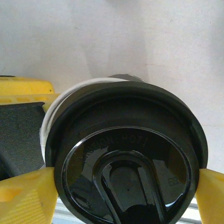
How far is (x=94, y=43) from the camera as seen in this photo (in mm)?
192

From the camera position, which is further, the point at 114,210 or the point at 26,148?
the point at 26,148

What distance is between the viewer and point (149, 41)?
0.602 ft

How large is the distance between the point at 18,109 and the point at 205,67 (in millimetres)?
174

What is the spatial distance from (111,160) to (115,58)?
0.14 meters

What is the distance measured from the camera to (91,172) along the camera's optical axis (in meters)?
0.09

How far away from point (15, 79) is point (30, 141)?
8.4cm

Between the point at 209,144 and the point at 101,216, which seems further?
the point at 209,144

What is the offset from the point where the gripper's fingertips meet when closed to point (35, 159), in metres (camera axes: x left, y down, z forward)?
(0.060, -0.001, 0.034)

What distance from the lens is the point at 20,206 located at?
0.06m

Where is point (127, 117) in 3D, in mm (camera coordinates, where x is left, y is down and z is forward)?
(-6, 2, 77)

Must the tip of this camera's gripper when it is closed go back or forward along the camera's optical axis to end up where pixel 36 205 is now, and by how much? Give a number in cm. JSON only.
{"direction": "back", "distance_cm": 2.1}

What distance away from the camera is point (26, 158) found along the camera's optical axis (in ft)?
0.41

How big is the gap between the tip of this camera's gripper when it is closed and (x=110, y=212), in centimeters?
2.0

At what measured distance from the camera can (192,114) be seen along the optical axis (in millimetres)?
89

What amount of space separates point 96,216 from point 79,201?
0.01 metres

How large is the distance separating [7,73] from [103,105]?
180 millimetres

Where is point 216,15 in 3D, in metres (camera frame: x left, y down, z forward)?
(-0.099, -0.092, 0.166)

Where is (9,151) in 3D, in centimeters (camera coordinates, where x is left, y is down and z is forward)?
(6.2, 2.4, 11.5)

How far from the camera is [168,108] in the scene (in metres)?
0.09

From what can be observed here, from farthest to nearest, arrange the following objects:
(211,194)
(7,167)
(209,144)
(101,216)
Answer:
(209,144) → (7,167) → (101,216) → (211,194)

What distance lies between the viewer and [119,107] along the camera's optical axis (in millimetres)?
84

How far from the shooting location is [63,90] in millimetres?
216

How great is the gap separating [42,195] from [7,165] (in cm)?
5.6

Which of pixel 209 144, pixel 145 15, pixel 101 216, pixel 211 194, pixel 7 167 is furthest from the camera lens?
pixel 209 144

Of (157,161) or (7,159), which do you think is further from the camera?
(7,159)

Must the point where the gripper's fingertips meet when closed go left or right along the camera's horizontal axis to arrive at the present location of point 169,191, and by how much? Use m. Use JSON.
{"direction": "right", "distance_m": 0.021}
